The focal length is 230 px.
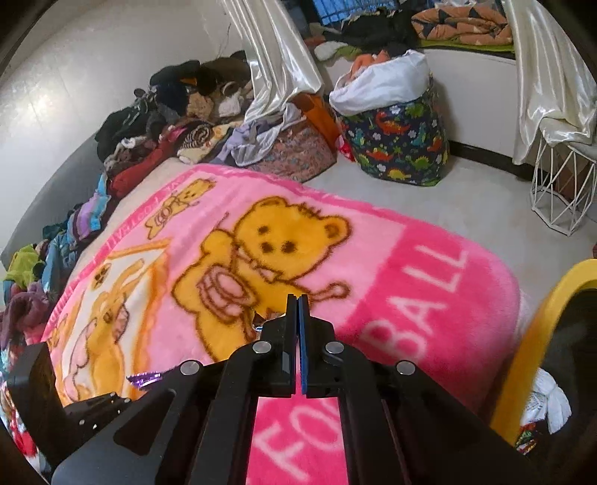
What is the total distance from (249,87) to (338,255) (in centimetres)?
162.5

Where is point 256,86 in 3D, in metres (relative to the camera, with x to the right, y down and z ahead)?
(-0.284, -1.112, 1.312)

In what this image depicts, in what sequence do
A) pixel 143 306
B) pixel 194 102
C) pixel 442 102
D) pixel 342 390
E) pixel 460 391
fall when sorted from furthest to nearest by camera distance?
pixel 194 102 > pixel 442 102 > pixel 143 306 > pixel 460 391 > pixel 342 390

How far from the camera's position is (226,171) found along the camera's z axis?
1.827 ft

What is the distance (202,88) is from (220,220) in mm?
1385

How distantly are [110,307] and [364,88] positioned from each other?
1.026m

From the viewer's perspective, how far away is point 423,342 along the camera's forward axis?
14.0 centimetres

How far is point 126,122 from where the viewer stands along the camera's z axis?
1127 millimetres

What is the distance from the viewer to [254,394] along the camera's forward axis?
0.061m

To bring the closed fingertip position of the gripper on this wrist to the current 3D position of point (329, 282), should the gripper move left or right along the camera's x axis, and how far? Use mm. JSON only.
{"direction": "right", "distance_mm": 29}

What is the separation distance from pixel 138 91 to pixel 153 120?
27.49 inches

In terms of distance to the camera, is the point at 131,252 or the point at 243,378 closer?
the point at 243,378

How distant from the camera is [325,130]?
134.9 centimetres

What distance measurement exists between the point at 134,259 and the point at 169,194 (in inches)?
10.80

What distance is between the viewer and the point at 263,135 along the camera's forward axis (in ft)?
3.628

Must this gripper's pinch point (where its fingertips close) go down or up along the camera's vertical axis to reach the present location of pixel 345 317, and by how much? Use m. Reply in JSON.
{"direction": "down", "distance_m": 0.023}

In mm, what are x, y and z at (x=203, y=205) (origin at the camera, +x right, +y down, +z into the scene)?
(-182, -77, 414)

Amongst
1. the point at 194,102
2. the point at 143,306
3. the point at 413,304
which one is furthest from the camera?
the point at 194,102

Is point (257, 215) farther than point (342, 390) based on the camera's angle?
Yes

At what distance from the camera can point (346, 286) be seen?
0.655ft

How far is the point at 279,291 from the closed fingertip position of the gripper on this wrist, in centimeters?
9.6

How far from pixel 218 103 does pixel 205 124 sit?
175mm

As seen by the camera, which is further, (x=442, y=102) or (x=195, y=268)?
(x=442, y=102)

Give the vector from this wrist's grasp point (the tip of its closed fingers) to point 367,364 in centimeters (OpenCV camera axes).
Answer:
(2.3, 0.5, -6.0)

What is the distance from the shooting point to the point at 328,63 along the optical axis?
3.855ft

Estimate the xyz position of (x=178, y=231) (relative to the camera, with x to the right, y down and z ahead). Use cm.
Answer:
(-21.8, -2.4, 38.1)

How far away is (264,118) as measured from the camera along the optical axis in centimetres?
118.2
